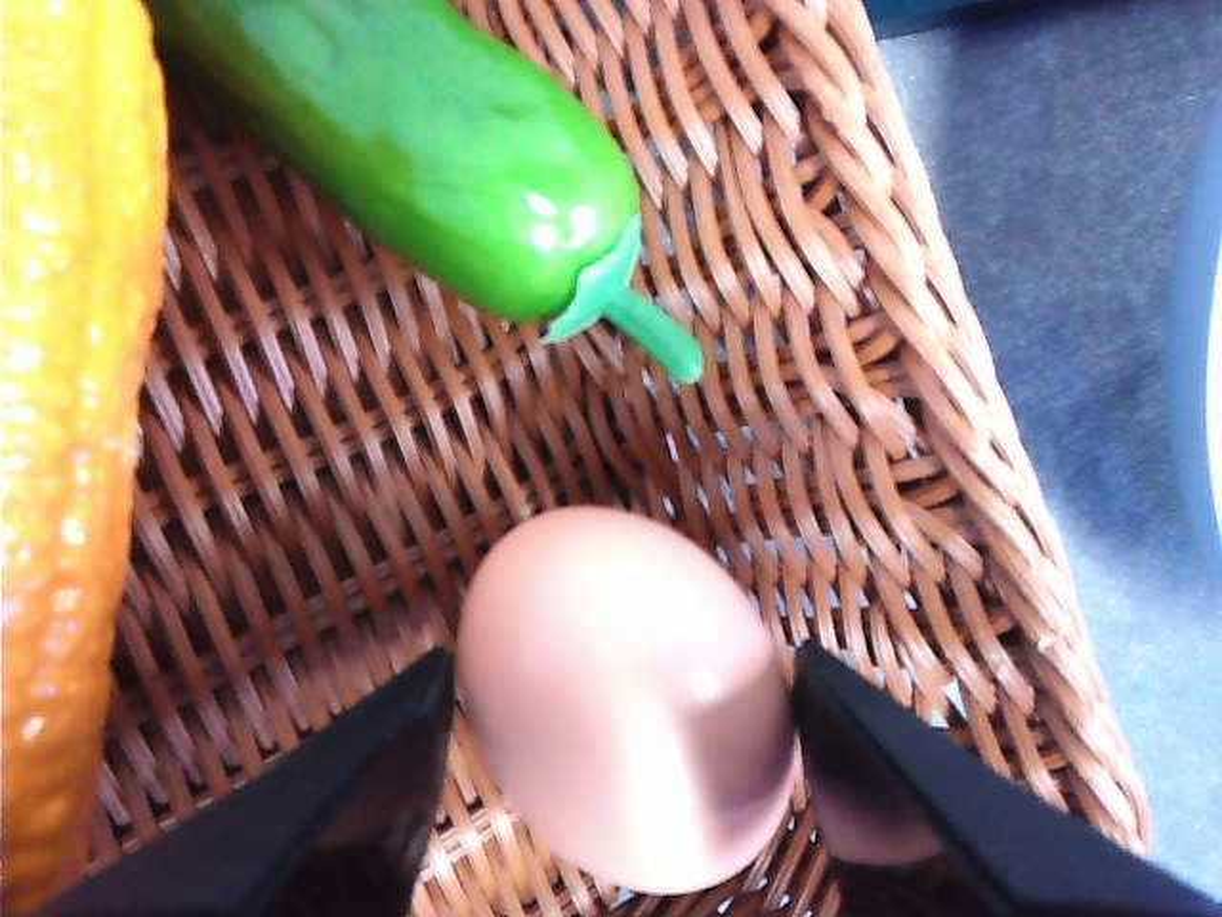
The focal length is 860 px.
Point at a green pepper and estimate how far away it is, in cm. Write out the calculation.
Location: (447, 142)
Endpoints: (385, 242), (518, 53)
Span in the image = sqrt((518 - 385)**2 + (242 - 53)**2) = 231 px
Real span ~ 3.1 cm
Distance = focal length * real span / span in the image = 860 * 3.1 / 231 = 11.5 cm
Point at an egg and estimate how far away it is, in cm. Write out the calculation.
Location: (625, 696)
Endpoints: (537, 519), (718, 881)
Span in the image = sqrt((718 - 537)**2 + (881 - 519)**2) = 405 px
Real span ~ 5.1 cm
Distance = focal length * real span / span in the image = 860 * 5.1 / 405 = 10.8 cm
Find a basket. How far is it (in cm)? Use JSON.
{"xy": [350, 428], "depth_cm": 13.9}
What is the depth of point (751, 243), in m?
0.12
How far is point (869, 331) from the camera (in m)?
0.12
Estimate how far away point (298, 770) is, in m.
0.09
